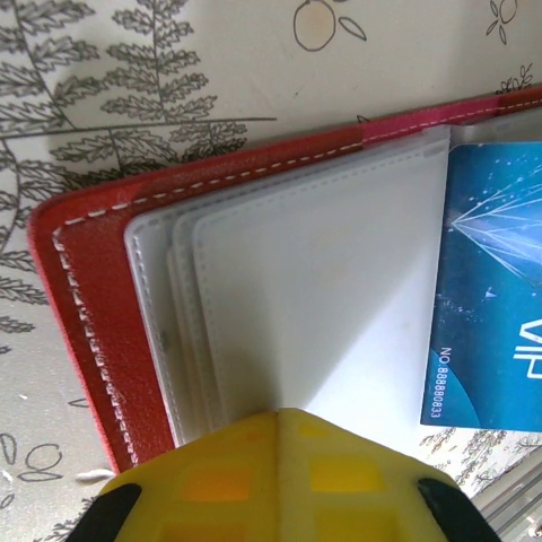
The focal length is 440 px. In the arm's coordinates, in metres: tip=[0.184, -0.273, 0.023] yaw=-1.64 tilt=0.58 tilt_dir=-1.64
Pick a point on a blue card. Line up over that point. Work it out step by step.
Blue card: pixel (529, 343)
Spot straight below the gripper: (253, 404)
Offset right in the picture: about 0.062 m
Offset up in the picture: about 0.008 m
Picture right, in the arm's axes = (cos(yaw), sin(yaw)) = (cos(-1.64), sin(-1.64)) = (-0.069, -0.998)
Picture up, in the arm's axes = (-sin(yaw), cos(yaw)) = (0.998, -0.069)
Move = offset right * picture right + offset up * picture up = 0.062 * (-0.069, -0.998) + 0.008 * (0.998, -0.069) = (0.004, -0.062) m
Target = tip + move = (0.184, -0.273) + (0.004, -0.062) = (0.188, -0.335) m
Length of the move = sqrt(0.004^2 + (-0.062)^2) = 0.062 m
Lined up before the move (within 0.02 m)? 0.062 >= 0.02, so no
